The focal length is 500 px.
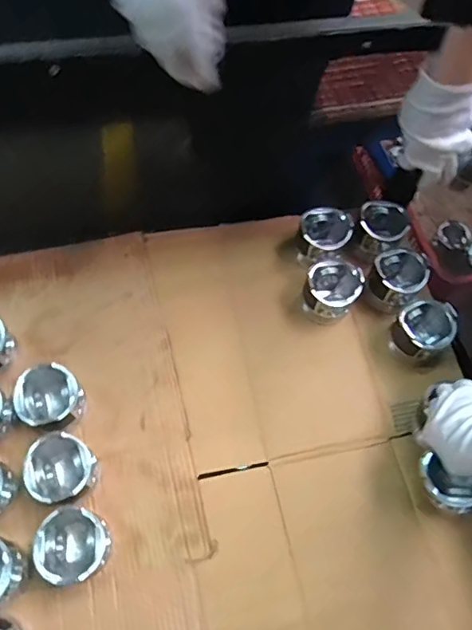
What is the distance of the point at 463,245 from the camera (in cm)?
116.2

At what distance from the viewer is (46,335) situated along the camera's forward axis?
783 millimetres

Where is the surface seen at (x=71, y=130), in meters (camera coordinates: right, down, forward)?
(-0.434, -0.487, 1.330)

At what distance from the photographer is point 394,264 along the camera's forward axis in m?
0.801

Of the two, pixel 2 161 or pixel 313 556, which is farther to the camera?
pixel 2 161

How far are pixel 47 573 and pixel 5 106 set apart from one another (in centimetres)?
116.9

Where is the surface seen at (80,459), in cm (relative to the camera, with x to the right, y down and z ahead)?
(-19.8, 18.4, 64.2)

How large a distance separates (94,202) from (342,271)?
0.884m

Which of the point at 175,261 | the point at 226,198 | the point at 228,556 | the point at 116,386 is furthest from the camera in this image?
the point at 226,198

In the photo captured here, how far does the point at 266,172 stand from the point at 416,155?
0.638 metres

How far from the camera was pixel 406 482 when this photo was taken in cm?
70.8

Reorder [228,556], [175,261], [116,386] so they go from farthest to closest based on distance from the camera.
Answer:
[175,261]
[116,386]
[228,556]

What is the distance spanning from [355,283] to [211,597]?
19.30 inches

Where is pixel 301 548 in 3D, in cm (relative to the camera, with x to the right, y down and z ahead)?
(8.9, 31.5, 68.0)

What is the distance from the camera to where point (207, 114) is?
3.973ft

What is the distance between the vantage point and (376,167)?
46.91 inches

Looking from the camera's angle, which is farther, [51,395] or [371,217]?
[371,217]

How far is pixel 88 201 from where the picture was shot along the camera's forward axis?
141.4cm

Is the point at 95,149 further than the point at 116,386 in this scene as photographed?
Yes

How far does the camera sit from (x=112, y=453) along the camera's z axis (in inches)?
28.01

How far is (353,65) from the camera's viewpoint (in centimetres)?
83.0

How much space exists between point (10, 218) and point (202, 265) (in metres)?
0.838

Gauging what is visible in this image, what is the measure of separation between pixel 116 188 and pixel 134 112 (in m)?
0.214
